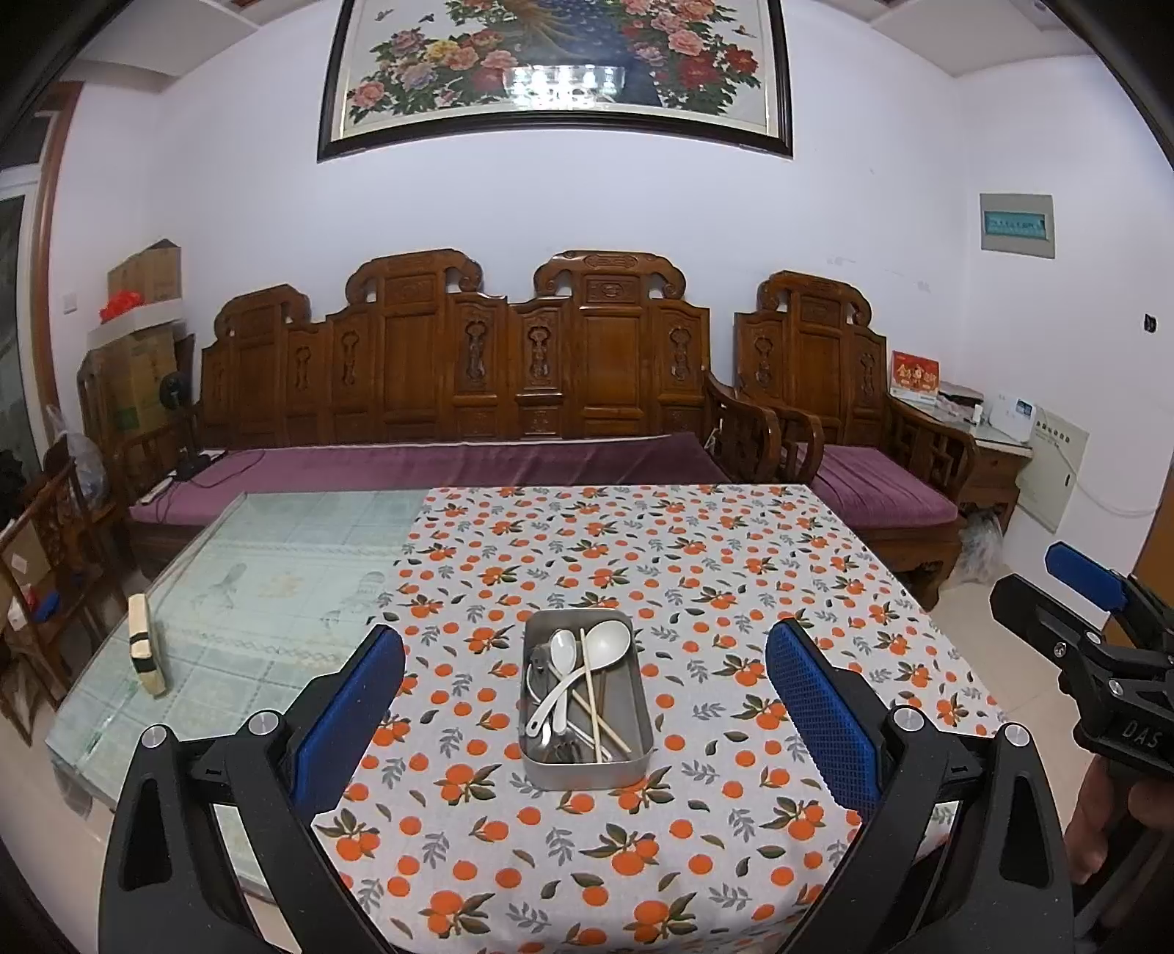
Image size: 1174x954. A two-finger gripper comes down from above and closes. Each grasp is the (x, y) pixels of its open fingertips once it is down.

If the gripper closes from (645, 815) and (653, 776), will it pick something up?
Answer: No

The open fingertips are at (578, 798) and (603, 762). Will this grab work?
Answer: Yes

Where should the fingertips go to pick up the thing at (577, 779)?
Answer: [[555, 757], [583, 805]]

